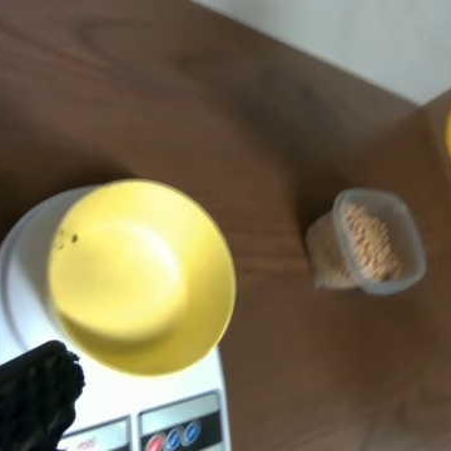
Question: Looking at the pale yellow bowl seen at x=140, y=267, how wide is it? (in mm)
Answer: Around 115 mm

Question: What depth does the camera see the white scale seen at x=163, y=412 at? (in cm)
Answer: Around 28.2 cm

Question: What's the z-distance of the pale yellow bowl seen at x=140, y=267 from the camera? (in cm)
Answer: Around 28.5 cm

